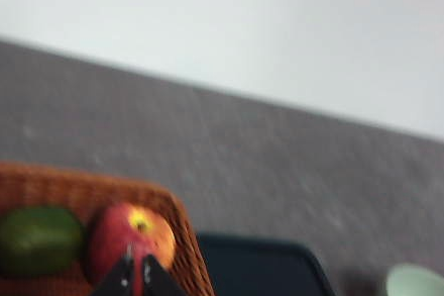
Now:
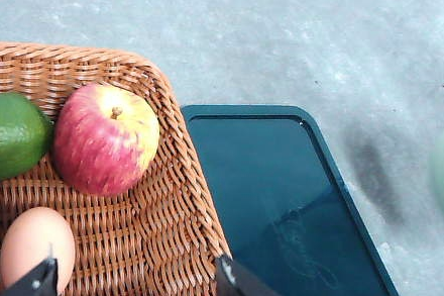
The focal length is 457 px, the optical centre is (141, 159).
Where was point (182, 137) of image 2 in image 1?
[194, 253]
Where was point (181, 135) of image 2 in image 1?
[193, 251]
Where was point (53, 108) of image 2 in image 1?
[89, 221]
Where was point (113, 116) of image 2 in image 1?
[138, 228]
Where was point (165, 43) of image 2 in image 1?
[184, 184]
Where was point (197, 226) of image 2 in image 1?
out of view
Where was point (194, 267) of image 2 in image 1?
out of view
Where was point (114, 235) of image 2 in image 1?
out of view
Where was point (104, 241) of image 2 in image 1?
out of view
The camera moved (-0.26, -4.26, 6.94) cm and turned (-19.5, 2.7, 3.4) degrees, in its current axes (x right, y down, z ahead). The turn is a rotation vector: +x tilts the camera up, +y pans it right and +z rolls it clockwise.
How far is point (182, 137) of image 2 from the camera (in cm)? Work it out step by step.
Same point in image 1: (194, 253)
Lens distortion: small
Without the rotation = (194, 253) rotated by (19.5, -2.7, -3.4) degrees = (172, 93)
Disparity in y = 93 - 137 = -44 px
Pixels from centre = 93 - 159 = -66 px
Depth = (focal length × move down - pixels from centre × move ahead) / disparity = (457 × (-4.26) - (-66) × 6.94) / (-44) = (-1946.82 - (-458.04)) / (-44) = -1488.78 / (-44) = 33.8 cm
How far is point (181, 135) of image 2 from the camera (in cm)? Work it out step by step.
Same point in image 1: (193, 251)
Lens distortion: small
Without the rotation = (193, 251) rotated by (19.5, -2.7, -3.4) degrees = (171, 91)
Disparity in y = 91 - 135 = -44 px
Pixels from centre = 91 - 159 = -68 px
Depth = (focal length × move down - pixels from centre × move ahead) / disparity = (457 × (-4.26) - (-68) × 6.94) / (-44) = (-1946.82 - (-471.92)) / (-44) = -1474.9 / (-44) = 33.5 cm
